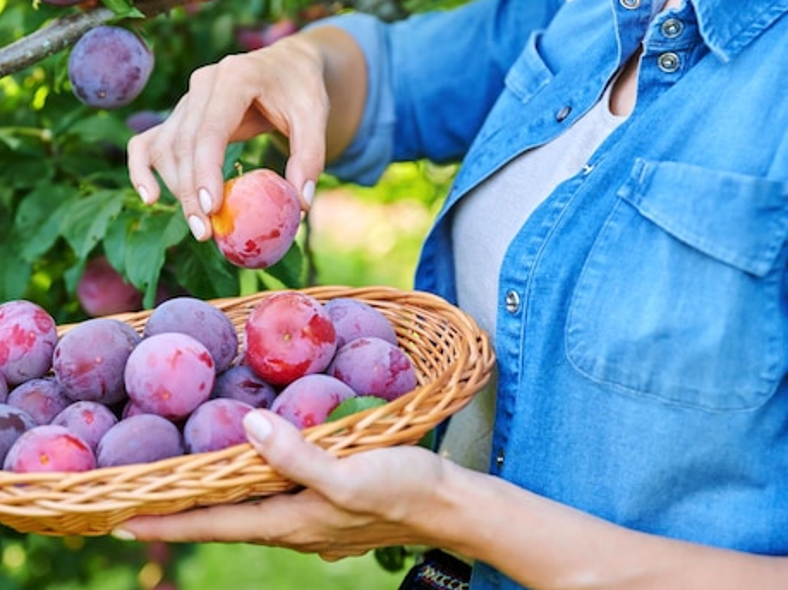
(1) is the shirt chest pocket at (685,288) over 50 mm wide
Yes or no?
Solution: yes
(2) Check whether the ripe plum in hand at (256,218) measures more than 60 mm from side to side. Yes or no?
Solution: no
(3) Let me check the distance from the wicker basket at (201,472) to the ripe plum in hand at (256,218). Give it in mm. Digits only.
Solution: 196
